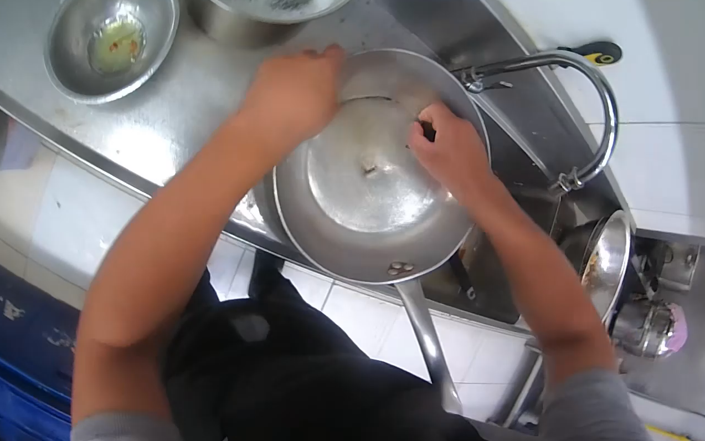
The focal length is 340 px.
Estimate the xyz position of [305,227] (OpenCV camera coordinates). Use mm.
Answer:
(-58, 9, 414)

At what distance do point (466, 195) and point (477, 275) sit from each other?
64.1 centimetres

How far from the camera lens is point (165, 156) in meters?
0.337

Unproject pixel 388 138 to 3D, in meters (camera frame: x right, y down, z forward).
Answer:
(0.050, -0.114, 0.468)

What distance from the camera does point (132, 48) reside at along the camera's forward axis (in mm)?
289

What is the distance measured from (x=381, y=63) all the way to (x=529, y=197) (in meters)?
0.630

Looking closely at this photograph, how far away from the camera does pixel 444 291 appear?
0.871m

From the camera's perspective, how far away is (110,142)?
301 millimetres

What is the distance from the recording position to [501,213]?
363mm

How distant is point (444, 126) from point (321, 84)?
17.5 cm

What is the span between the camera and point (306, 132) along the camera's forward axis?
290 millimetres

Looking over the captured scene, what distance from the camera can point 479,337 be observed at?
6.363 ft

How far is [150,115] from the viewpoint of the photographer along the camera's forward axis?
0.319 metres

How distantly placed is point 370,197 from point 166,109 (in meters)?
0.288

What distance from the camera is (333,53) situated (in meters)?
0.326

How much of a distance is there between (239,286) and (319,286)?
33.9cm

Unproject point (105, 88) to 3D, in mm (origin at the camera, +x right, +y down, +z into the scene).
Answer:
(-271, -133, 276)

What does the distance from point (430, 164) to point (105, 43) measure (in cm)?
42.0
